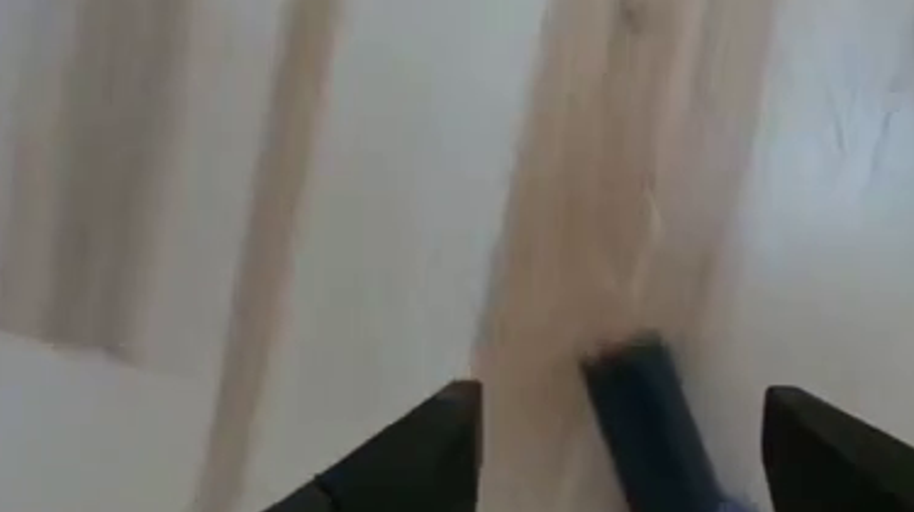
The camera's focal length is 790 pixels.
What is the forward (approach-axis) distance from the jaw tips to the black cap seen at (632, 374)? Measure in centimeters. 1.9 centimeters
